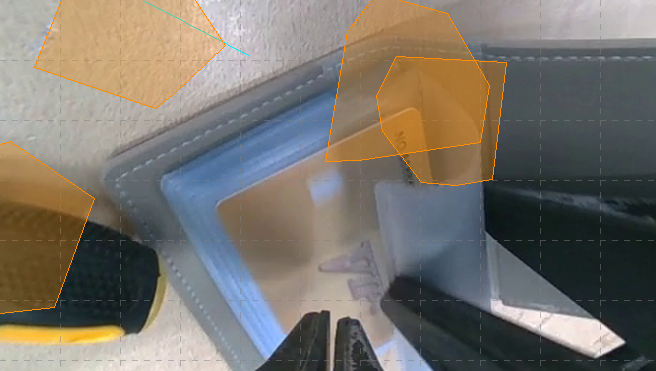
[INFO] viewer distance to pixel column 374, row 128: 5.9 in
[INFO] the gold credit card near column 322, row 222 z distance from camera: 6.2 in
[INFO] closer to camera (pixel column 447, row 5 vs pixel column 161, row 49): Pixel column 161, row 49
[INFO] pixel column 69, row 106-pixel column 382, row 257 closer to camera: Pixel column 69, row 106
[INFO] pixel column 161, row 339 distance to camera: 7.2 in
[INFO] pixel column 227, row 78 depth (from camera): 5.7 in
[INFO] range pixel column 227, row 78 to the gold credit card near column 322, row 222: 1.7 in
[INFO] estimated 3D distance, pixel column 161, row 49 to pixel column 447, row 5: 2.8 in
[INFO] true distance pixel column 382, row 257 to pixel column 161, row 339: 2.8 in
